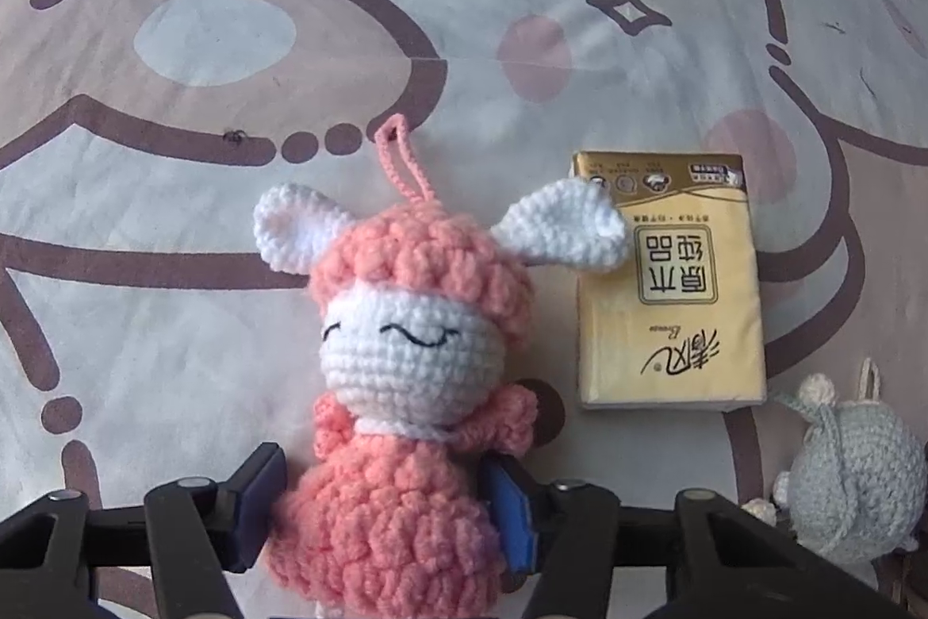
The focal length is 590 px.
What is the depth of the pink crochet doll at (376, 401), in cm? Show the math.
Physical size: about 9.3 cm
Edge pixels: (304, 595), (448, 213)
Size in pixels = sqrt((448 - 304)^2 + (595 - 213)^2) = 408 px
Depth = focal length * physical size / size in pixels = 590 * 9.3 / 408 = 13.4 cm
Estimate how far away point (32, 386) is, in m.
0.170
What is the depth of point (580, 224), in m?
0.142
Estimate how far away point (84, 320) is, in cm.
17.5
